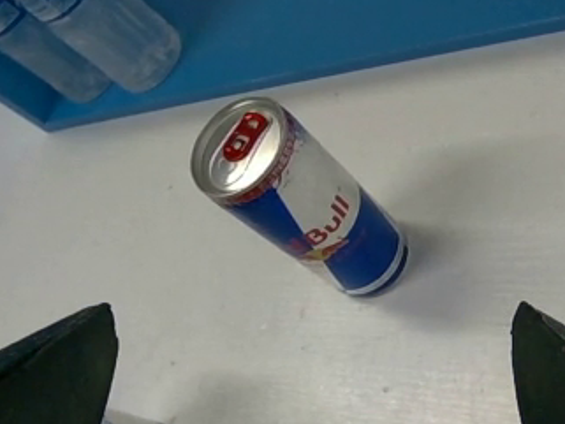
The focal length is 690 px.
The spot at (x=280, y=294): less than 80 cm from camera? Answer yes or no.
Yes
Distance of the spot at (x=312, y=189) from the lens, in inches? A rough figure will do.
12 in
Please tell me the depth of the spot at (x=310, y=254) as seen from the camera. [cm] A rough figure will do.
35 cm
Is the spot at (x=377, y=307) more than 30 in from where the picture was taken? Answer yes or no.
No
